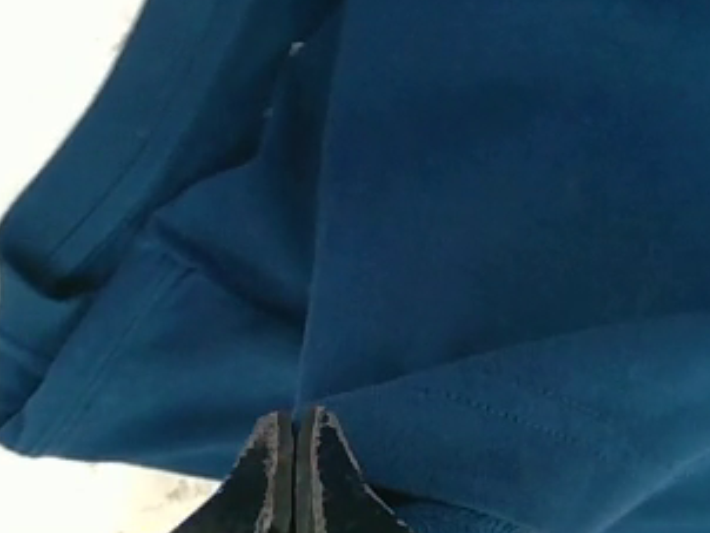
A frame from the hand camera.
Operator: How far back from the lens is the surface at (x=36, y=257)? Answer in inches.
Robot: 9.6 inches
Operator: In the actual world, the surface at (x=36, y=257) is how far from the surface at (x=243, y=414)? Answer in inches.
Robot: 2.8 inches
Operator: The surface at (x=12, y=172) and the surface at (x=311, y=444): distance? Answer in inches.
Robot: 5.9 inches
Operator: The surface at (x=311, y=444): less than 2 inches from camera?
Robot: no
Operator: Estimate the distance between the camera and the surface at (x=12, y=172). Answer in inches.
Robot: 9.4 inches
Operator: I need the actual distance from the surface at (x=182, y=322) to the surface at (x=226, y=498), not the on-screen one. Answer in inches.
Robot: 6.0 inches
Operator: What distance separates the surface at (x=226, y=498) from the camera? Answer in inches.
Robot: 4.1 inches
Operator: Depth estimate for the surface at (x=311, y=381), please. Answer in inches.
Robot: 9.6 inches
